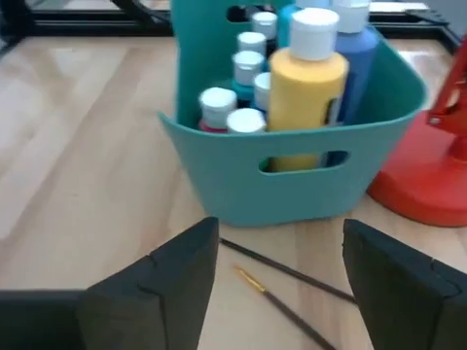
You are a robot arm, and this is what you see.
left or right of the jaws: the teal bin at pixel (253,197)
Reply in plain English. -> Left.
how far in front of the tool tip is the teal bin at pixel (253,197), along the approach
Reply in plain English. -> 11.8 centimetres more.
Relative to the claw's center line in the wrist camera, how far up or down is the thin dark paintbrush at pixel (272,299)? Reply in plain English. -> 11.1 centimetres down in the tool frame.
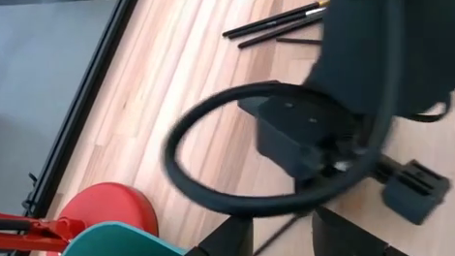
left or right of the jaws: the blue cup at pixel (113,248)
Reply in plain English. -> Left.
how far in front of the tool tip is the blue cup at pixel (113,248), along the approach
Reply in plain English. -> 12.7 centimetres more.
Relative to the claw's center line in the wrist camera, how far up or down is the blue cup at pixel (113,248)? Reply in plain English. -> 9.7 centimetres down in the tool frame.
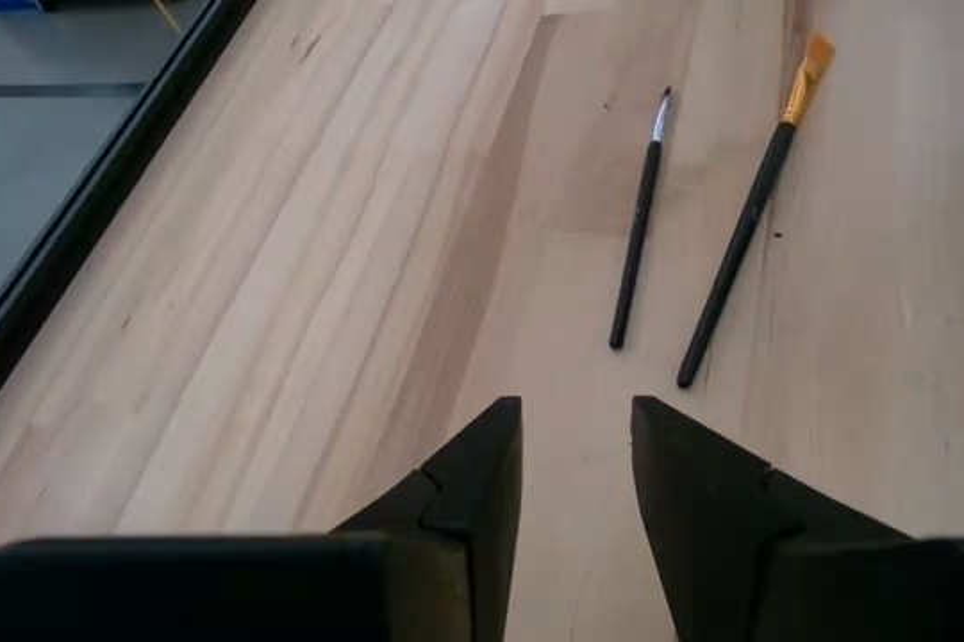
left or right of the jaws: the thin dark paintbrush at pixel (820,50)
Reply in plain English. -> Right.
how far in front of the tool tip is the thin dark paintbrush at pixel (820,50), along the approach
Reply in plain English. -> 20.3 centimetres more.
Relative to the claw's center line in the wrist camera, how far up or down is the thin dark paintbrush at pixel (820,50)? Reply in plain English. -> 8.5 centimetres up in the tool frame.
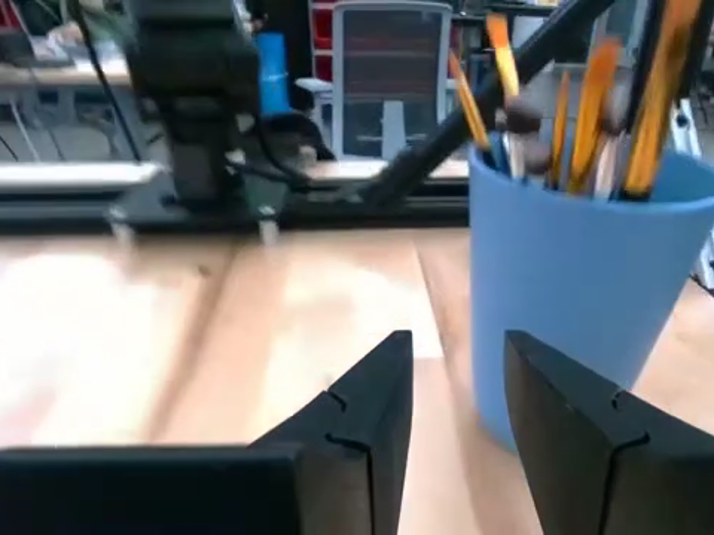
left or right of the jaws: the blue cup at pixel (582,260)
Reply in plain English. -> Right.
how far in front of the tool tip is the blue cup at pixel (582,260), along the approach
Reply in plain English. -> 3.6 centimetres more.
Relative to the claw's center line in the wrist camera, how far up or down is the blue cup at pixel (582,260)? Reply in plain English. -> 1.1 centimetres up in the tool frame.
